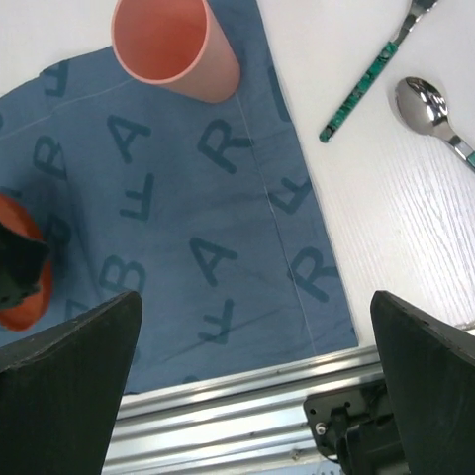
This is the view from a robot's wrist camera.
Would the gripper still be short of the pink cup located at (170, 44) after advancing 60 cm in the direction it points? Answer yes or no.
no
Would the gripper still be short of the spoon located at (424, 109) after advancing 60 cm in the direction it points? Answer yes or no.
no
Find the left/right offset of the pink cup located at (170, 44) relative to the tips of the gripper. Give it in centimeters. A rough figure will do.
9 cm to the left or so.
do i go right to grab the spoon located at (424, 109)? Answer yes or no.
yes
